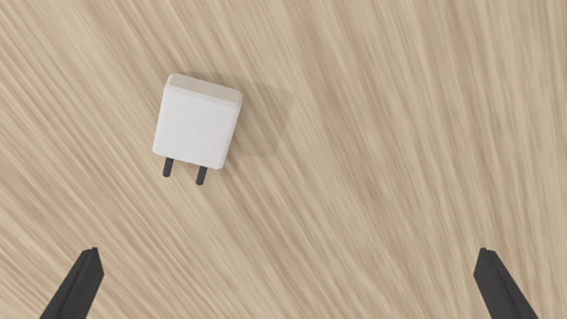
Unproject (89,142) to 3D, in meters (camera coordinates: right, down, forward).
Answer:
(-0.109, -0.010, 0.282)

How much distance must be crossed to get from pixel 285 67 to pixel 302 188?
7.8cm

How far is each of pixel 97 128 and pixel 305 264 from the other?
0.16 meters

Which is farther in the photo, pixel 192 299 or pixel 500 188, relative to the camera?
pixel 192 299

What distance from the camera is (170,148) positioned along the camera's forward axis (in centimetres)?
26.3

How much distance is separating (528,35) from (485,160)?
7.5cm

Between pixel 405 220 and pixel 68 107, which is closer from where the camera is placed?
pixel 68 107

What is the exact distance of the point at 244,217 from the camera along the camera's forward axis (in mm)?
314

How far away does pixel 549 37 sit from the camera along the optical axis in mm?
247

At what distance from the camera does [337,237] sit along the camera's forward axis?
32.4cm

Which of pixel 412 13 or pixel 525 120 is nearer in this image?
pixel 412 13

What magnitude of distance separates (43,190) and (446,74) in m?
0.24

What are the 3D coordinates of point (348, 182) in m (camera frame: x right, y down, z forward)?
(0.038, 0.014, 0.299)

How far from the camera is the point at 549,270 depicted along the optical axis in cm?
34.2

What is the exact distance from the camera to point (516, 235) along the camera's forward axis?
323 millimetres

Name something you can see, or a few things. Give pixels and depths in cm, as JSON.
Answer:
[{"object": "plug", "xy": [196, 123], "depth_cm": 25.4}]

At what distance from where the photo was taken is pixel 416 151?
0.28 metres

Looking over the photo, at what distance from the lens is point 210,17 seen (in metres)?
0.24
